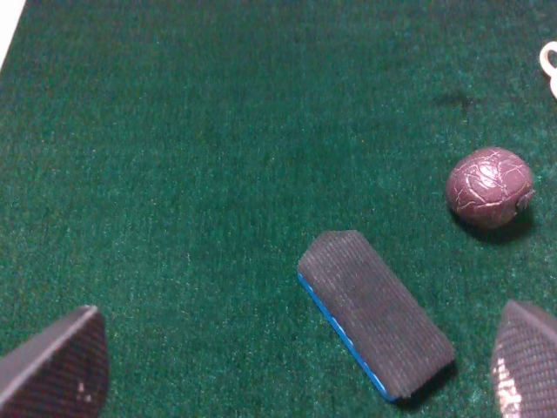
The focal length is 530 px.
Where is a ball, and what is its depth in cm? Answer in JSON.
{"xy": [490, 186], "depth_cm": 37.7}
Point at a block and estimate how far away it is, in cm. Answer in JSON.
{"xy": [373, 313], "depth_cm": 34.2}
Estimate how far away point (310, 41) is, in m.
0.52
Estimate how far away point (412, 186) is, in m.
0.43
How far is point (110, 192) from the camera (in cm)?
42.1
